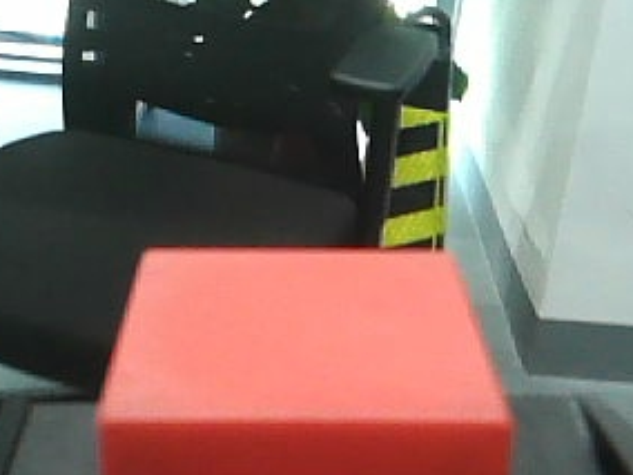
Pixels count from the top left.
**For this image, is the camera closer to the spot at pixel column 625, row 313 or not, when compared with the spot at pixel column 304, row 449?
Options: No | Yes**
No

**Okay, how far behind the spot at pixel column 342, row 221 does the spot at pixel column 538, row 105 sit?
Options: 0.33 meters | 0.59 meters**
0.59 meters

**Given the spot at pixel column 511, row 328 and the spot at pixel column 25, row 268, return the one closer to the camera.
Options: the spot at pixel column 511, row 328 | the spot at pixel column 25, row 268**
the spot at pixel column 25, row 268

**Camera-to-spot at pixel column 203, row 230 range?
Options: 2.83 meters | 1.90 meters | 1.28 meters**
1.28 meters

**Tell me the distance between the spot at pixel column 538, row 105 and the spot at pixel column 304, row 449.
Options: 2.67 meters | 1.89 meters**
1.89 meters

